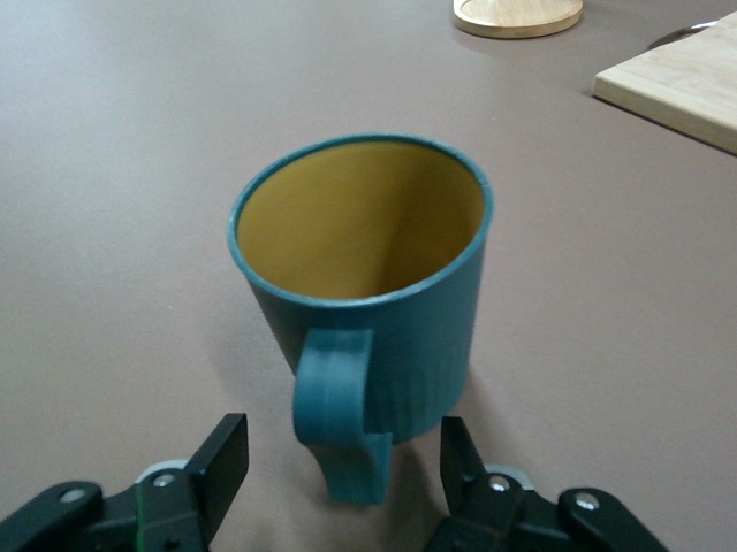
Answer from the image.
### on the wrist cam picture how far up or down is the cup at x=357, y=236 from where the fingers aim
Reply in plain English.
Approximately 7.9cm up.

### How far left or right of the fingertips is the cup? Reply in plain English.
Roughly 0.4cm to the right.

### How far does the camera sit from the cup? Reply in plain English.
It's about 18.9cm away.

